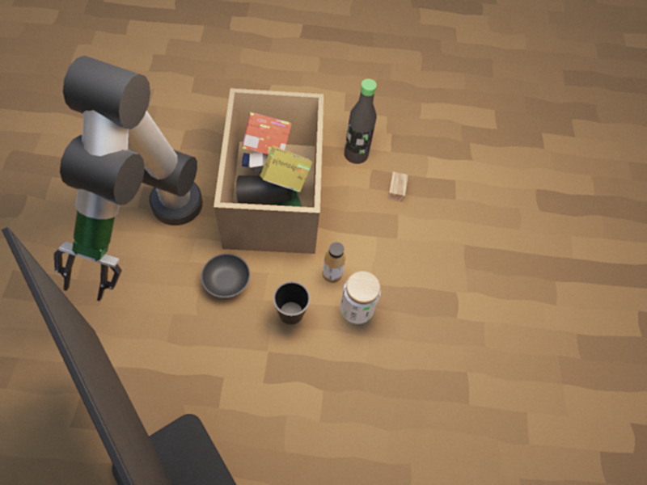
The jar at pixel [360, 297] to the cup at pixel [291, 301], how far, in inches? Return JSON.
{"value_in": 6.7}
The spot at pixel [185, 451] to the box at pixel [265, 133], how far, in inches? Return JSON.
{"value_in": 24.8}
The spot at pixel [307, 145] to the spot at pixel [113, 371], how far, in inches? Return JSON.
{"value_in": 27.2}
